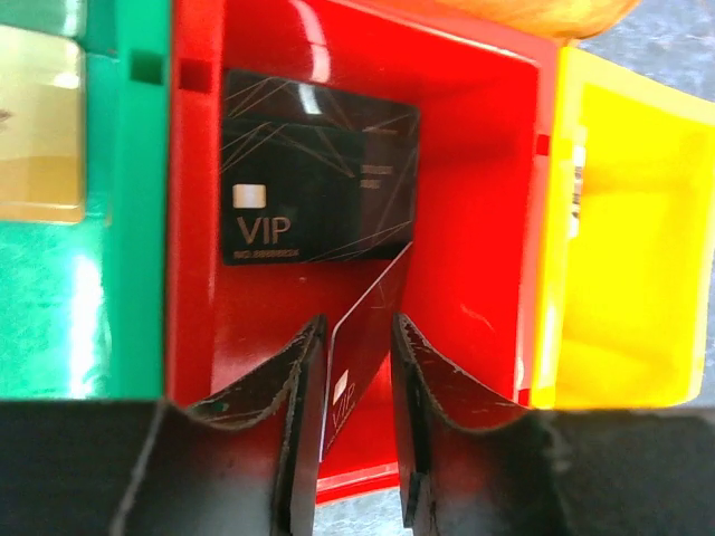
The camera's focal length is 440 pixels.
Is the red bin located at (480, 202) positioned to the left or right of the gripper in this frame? right
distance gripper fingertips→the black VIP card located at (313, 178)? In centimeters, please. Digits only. 6.5
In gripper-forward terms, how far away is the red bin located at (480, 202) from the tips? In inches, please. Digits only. 1.8
